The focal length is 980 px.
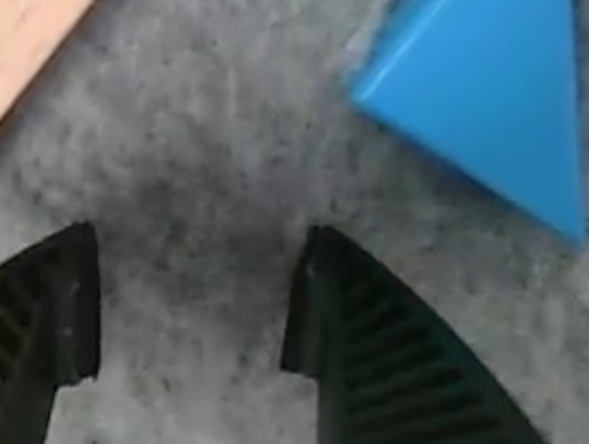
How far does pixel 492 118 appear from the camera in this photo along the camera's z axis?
0.365 ft

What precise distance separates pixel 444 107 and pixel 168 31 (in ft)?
0.105

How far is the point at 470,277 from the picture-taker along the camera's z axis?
0.130 meters

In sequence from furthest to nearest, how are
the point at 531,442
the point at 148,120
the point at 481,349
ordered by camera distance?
the point at 481,349
the point at 148,120
the point at 531,442

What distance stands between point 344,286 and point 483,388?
20 mm

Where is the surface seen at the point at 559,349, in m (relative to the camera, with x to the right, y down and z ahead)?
(0.034, 0.016, 0.138)

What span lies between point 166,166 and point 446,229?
0.036 m

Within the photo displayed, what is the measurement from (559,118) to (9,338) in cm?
6.4

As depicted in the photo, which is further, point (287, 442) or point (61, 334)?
point (287, 442)

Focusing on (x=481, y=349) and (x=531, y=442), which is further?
(x=481, y=349)

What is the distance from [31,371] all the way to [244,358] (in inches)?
1.46

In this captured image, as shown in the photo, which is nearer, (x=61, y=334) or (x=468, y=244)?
(x=61, y=334)

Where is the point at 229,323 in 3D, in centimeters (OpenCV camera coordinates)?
(-0.8, 1.3, 12.7)

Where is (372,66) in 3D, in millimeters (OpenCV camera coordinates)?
(9, -17, 108)

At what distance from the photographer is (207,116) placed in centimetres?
11.5

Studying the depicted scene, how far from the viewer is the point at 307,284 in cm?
11.3

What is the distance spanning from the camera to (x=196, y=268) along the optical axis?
4.86 inches

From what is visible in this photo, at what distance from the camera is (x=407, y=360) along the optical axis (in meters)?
0.103

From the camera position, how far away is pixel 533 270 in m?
0.131

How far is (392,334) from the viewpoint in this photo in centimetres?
10.7

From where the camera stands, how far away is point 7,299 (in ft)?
0.337

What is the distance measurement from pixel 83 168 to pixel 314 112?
28mm

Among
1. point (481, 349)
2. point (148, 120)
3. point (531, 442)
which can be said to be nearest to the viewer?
point (531, 442)
